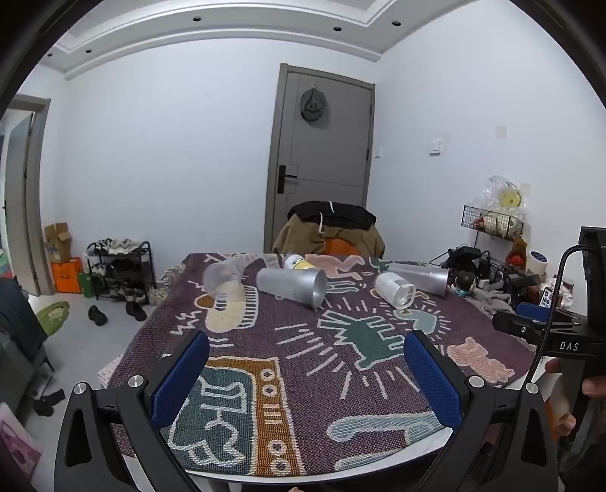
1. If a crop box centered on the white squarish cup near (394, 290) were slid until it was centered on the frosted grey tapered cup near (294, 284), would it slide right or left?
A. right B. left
B
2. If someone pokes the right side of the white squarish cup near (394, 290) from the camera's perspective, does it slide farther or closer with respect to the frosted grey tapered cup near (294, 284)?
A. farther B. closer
B
